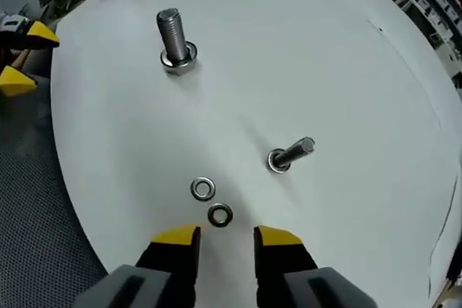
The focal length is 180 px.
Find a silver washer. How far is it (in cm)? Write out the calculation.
Pixel: (202, 180)
Endpoints: (190, 189), (214, 189)
Span in pixels = 214 - 190 = 24 px
True span ≈ 1.9 cm
Distance from the camera = focal length * true span / span in pixels = 180 * 1.9 / 24 = 14.2 cm
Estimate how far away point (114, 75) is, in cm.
17.3
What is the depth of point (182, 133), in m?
0.15
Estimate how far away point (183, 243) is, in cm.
8.4
